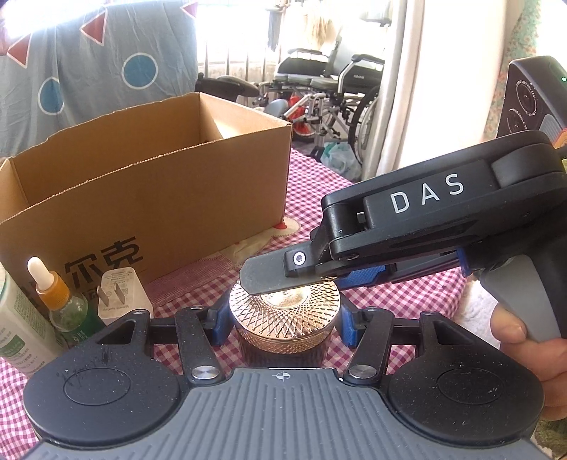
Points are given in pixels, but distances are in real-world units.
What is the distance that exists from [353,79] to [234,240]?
44.32 inches

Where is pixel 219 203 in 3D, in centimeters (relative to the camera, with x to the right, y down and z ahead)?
(-5.3, -2.5, 21.2)

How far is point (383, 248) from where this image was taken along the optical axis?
0.239 feet

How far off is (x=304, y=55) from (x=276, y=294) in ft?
5.314

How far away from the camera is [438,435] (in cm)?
3.5

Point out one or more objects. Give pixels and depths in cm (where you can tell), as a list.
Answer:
- green-and-white bottle (17, 339)
- cardboard box (152, 201): 16.9 cm
- white charger (118, 295): 14.1 cm

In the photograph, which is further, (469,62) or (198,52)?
(198,52)

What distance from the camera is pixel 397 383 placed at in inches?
2.12

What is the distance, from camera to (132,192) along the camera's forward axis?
155 mm

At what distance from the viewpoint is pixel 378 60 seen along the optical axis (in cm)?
101.2

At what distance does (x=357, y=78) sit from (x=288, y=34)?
84.2 centimetres

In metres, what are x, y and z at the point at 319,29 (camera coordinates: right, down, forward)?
(0.256, -1.507, 1.525)

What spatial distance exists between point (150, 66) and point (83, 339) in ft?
4.817

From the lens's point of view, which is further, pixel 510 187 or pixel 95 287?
pixel 95 287

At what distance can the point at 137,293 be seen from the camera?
0.496 feet

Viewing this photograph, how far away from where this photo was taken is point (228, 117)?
29.1cm

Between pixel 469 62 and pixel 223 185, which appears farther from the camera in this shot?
pixel 469 62

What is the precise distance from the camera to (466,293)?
226 millimetres
